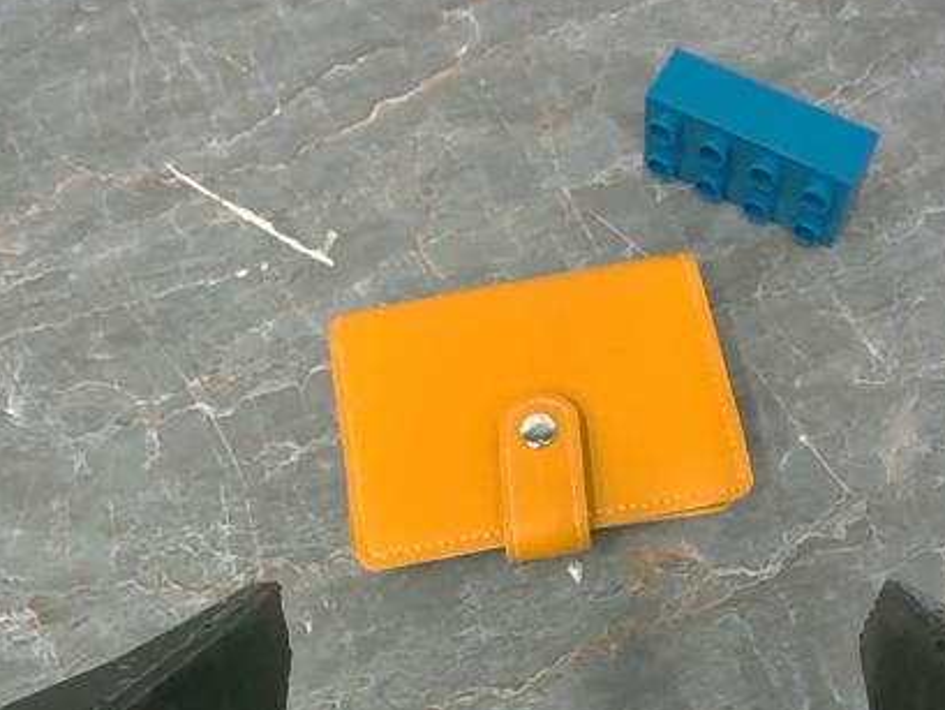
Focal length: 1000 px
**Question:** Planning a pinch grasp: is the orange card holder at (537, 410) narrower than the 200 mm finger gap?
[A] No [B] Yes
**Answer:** B

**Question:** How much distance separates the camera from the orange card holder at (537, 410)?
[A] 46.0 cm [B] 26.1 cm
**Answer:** B

